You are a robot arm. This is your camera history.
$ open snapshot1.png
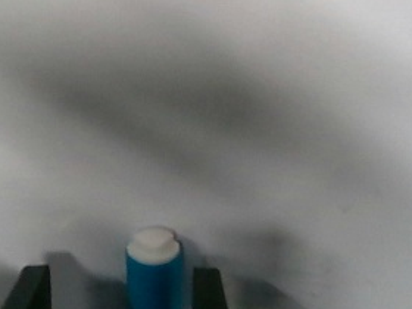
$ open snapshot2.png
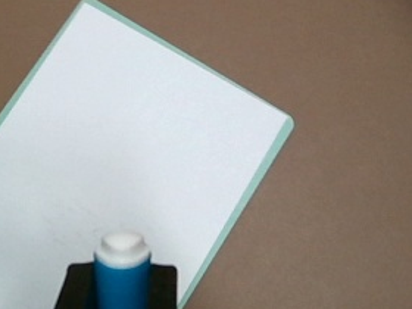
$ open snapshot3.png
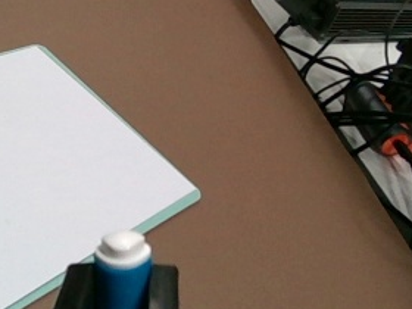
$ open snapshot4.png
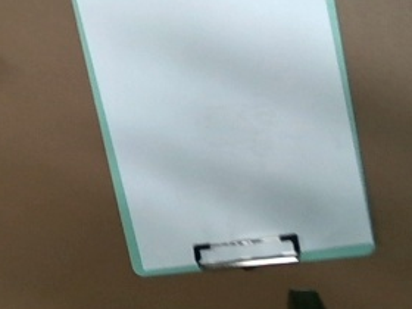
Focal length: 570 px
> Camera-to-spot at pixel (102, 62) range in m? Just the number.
0.51
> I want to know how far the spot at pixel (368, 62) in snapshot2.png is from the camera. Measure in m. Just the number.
0.50
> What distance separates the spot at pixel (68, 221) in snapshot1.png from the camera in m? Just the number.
0.17
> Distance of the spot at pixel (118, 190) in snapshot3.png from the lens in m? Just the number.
0.43
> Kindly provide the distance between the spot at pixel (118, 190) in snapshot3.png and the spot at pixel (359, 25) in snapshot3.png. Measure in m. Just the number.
0.48
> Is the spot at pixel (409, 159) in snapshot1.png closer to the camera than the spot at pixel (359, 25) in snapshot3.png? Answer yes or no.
yes
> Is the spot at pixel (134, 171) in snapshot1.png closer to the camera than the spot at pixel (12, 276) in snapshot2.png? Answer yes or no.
yes
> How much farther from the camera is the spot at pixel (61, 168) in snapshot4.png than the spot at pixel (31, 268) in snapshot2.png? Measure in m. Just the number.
0.07
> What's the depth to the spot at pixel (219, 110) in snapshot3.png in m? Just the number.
0.55
